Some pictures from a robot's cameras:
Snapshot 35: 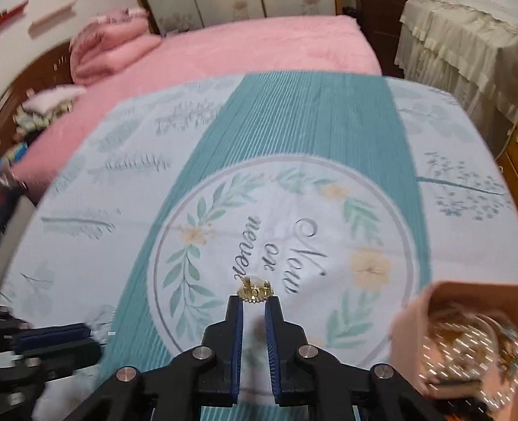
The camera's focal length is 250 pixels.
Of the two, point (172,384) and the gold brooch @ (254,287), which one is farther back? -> It would be the gold brooch @ (254,287).
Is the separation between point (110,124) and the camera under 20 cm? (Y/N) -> N
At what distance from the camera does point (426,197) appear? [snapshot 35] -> Roughly 18.2 cm.
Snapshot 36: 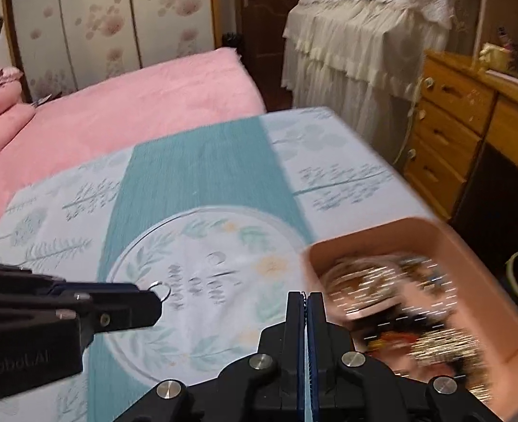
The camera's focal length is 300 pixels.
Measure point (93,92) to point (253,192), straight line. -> Looks like 179.2 cm.
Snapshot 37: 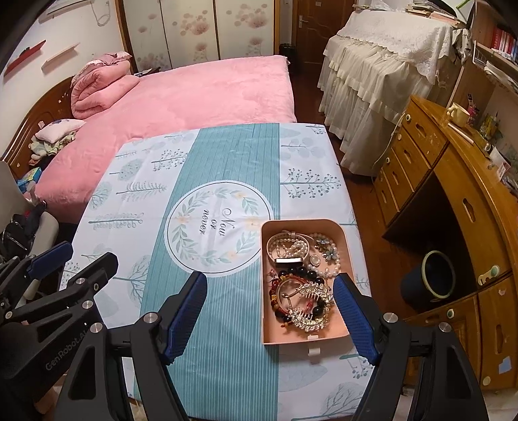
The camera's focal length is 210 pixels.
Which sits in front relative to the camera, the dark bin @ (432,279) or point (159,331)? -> Point (159,331), by the look of it.
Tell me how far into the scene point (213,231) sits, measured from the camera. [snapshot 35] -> Looks like 19.5 cm.
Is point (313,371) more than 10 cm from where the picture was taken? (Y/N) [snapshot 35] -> N
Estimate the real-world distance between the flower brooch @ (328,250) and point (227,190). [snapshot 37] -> roughly 23.3 cm
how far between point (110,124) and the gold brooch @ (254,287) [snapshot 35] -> Approximately 42.6 cm.
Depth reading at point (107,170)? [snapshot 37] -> It's roughly 51.6 cm from the lens.
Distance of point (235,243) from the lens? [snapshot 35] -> Somewhere near 18.5 cm.
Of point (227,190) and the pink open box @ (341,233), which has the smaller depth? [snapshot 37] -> Pretty sure it's the pink open box @ (341,233).
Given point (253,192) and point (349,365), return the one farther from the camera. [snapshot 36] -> Point (253,192).
